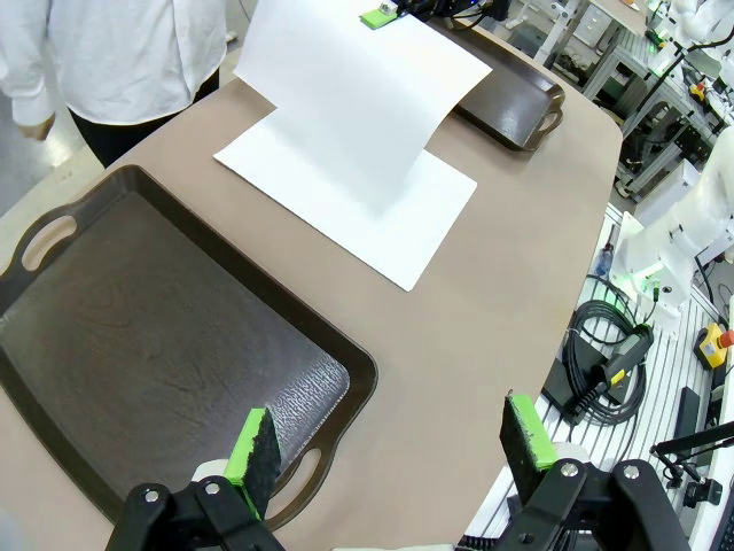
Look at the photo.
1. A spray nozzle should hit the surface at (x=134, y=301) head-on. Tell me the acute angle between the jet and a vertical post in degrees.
0
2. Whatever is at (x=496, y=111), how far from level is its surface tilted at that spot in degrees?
0
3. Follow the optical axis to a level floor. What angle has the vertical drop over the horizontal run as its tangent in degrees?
61
